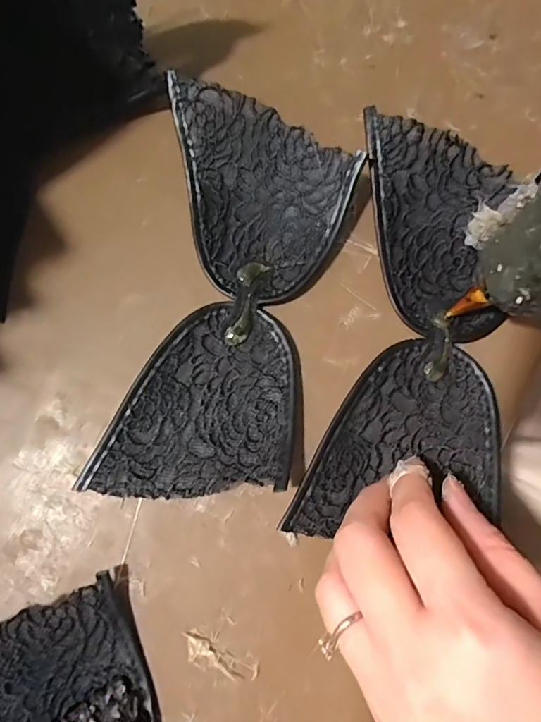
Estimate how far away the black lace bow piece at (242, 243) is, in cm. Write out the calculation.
Edges: (253, 97), (163, 499)
Physical size ≈ 20.0 cm
Apparent size = √((253 − 163)² + (499 − 97)²) = 412 px
Focal length ≈ 480 px
Distance from the camera = focal length × physical size ÷ apparent size = 480 × 20.0 ÷ 412 = 23.3 cm
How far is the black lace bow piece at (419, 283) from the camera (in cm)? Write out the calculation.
Edges: (416, 119), (329, 538)
Physical size ≈ 20.5 cm
Apparent size = √((416 − 329)² + (538 − 119)²) = 428 px
Distance from the camera = focal length × physical size ÷ apparent size = 480 × 20.5 ÷ 428 = 23.0 cm
